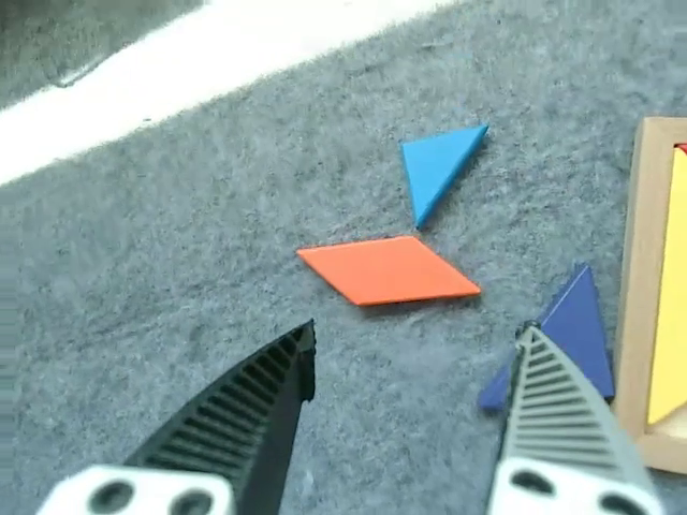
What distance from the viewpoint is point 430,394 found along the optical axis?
19.8cm

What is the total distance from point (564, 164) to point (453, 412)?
0.356ft

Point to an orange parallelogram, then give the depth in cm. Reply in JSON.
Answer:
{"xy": [389, 271], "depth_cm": 19.8}

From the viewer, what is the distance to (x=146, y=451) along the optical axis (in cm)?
8.4

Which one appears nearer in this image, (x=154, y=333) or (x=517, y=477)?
(x=517, y=477)

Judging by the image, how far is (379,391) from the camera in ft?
0.667

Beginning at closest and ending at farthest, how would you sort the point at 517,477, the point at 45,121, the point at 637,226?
the point at 517,477, the point at 637,226, the point at 45,121

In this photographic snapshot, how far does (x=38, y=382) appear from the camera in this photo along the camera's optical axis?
249mm

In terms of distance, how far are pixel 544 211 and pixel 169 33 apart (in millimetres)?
203

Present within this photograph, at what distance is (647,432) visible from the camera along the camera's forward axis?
0.170 m

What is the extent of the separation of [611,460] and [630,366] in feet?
0.369

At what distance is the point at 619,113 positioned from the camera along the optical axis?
0.191 metres

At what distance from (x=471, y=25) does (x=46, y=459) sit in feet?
0.947

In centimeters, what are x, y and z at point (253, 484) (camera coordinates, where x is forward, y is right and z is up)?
(8.3, -1.6, -3.8)

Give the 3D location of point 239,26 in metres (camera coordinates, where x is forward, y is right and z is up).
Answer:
(0.239, -0.052, 0.116)

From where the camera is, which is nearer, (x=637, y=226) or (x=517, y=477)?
(x=517, y=477)

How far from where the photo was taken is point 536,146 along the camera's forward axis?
197 mm

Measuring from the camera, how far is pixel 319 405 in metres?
0.210
